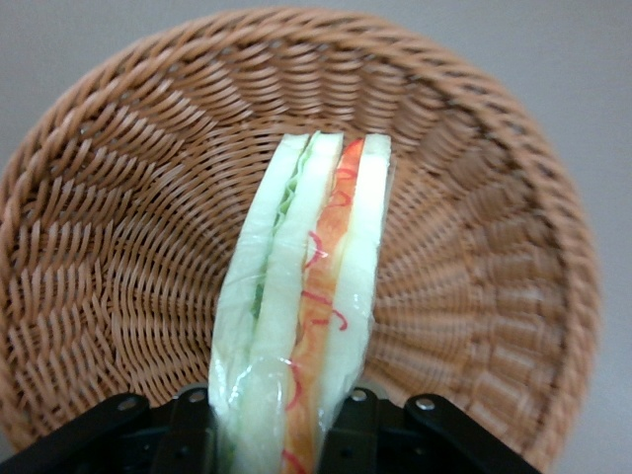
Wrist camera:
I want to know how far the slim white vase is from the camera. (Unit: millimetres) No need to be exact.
No slim white vase visible.
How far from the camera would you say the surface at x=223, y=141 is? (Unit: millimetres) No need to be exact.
206 mm.
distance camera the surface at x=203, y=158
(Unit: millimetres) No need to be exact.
207 mm.
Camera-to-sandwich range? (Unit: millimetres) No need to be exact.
135 mm.
